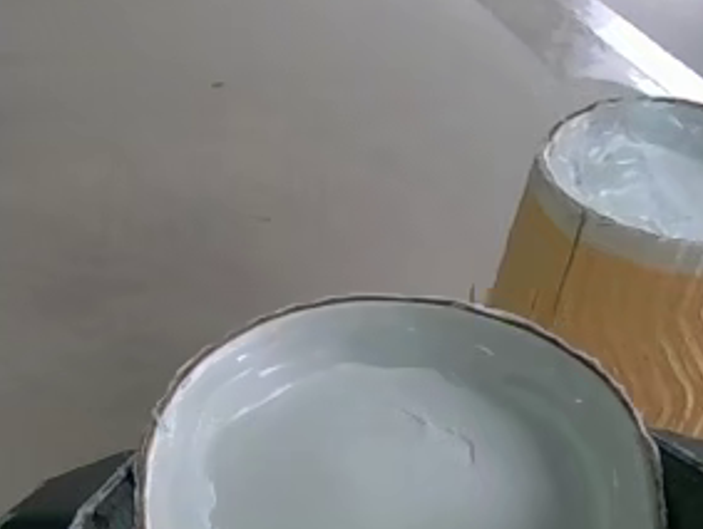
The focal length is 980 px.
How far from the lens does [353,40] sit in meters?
0.424

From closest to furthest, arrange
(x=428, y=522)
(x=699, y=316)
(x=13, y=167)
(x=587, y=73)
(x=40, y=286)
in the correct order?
(x=428, y=522) < (x=699, y=316) < (x=40, y=286) < (x=13, y=167) < (x=587, y=73)

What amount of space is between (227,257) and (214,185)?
1.62 inches

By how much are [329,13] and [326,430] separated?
14.61 inches

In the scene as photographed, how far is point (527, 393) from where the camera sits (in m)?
0.104

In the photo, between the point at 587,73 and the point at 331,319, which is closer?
the point at 331,319

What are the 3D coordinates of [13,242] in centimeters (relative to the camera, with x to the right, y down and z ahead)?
(-10.2, -0.7, 29.4)

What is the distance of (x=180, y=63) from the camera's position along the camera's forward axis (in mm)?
398

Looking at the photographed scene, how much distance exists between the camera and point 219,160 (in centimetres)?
33.6

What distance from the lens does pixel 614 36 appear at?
442 mm

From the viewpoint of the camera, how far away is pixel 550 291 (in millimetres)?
173

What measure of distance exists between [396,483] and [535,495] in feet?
0.044

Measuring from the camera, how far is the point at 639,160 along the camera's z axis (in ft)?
0.604

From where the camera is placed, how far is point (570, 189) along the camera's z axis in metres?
0.173

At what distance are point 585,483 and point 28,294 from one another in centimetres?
21.2

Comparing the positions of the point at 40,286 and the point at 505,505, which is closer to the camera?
the point at 505,505

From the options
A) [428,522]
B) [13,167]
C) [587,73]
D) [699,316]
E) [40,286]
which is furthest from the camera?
[587,73]

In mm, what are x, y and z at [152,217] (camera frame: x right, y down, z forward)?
(-62, -14, 308)

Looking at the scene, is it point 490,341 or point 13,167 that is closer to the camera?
point 490,341

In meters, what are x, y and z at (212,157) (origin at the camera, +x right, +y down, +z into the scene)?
(-0.047, -0.036, 0.337)

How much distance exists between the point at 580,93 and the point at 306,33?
11.8 centimetres

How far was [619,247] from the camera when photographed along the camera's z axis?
0.528 feet

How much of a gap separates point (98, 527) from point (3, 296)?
207 mm
